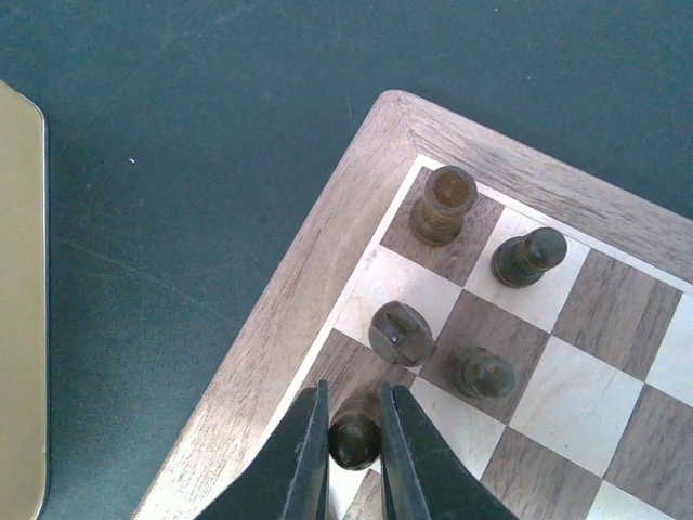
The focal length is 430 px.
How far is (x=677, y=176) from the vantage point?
0.524ft

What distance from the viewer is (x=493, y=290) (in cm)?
13.2

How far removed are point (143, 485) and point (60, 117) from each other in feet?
0.508

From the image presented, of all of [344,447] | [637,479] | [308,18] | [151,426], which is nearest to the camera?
[344,447]

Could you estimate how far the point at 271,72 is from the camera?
0.179 meters

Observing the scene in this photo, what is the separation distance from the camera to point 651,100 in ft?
0.544

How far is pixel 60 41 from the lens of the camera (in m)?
0.188

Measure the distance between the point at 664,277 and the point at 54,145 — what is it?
0.234 metres

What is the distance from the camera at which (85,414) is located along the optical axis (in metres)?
0.158

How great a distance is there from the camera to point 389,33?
0.586 ft

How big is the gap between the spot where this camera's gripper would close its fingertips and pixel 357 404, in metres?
0.034

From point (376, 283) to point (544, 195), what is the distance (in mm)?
61

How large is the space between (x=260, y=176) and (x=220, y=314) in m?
0.057

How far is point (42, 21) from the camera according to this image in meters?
0.191

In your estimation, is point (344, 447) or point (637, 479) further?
point (637, 479)

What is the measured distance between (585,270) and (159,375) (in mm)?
152

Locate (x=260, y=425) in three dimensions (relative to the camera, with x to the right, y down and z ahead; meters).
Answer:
(-0.025, 0.050, 0.130)

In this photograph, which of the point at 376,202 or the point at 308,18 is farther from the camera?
the point at 308,18

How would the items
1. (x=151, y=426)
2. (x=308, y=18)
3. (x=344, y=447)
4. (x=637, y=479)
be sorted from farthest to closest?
1. (x=308, y=18)
2. (x=151, y=426)
3. (x=637, y=479)
4. (x=344, y=447)

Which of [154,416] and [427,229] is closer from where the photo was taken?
[427,229]

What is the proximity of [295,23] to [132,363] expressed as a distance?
15.6 centimetres

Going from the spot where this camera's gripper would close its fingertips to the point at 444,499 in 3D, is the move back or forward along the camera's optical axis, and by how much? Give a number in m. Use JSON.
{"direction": "back", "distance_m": 0.044}

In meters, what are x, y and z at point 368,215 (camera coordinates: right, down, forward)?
(0.009, -0.015, 0.140)

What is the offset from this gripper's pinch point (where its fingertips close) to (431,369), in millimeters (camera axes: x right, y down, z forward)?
(24, 0, 34)

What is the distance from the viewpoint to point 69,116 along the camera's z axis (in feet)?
0.595

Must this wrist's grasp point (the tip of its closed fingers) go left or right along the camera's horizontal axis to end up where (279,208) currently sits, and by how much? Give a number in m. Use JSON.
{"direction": "left", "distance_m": 0.027}

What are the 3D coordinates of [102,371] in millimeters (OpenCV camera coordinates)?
(-92, 42, 160)
